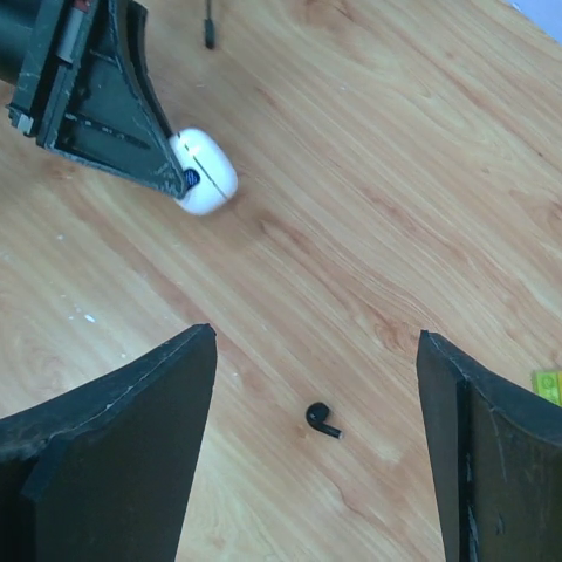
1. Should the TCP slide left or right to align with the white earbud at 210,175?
left
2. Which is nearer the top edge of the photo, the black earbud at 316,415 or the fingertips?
the fingertips
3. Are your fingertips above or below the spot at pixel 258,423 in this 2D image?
above
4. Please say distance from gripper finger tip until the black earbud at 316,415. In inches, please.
9.0
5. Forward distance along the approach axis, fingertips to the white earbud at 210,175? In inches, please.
7.1
